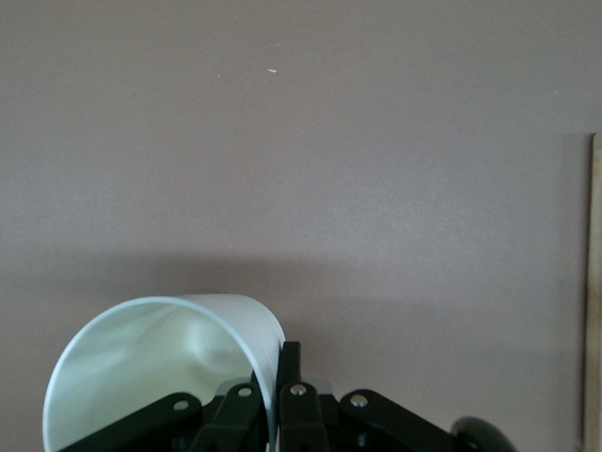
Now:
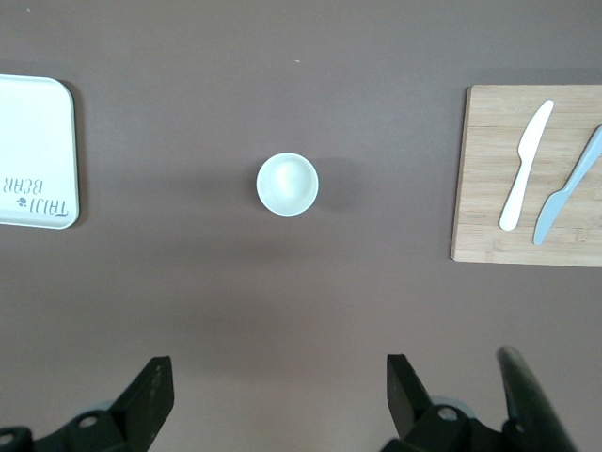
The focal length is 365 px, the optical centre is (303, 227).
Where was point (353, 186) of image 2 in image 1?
[372, 312]
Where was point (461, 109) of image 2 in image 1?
[582, 172]
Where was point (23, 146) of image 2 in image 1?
out of view
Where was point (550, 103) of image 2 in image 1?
out of view
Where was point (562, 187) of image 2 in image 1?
out of view
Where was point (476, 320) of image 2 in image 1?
out of view
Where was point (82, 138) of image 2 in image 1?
out of view
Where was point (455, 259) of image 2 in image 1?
out of view
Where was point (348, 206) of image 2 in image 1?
[361, 354]
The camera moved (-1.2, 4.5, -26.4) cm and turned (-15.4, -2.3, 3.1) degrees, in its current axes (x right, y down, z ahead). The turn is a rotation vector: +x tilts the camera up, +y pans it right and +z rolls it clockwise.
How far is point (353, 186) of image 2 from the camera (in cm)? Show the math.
Match in image 1: (372, 312)
Lens distortion: small
Without the rotation = (372, 312) rotated by (15.4, 2.3, -3.1) degrees = (387, 209)
Shift in x = 387 - 353 = 34 px
Pixels from centre = 387 - 303 = 84 px
Depth = (focal length × move right - pixels from centre × move ahead) / shift = (365 × (-1.2) - 84 × (-26.4)) / 34 = (-438 - (-2217.6)) / 34 = 1779.6 / 34 = 52.3 cm
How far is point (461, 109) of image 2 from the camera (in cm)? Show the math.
Match in image 1: (582, 172)
Lens distortion: small
Without the rotation = (582, 172) rotated by (15.4, 2.3, -3.1) degrees = (626, 43)
Shift in x = 626 - 461 = 165 px
Pixels from centre = 626 - 303 = 323 px
Depth = (focal length × move right - pixels from centre × move ahead) / shift = (365 × (-1.2) - 323 × (-26.4)) / 165 = (-438 - (-8527.2)) / 165 = 8089.2 / 165 = 49.0 cm
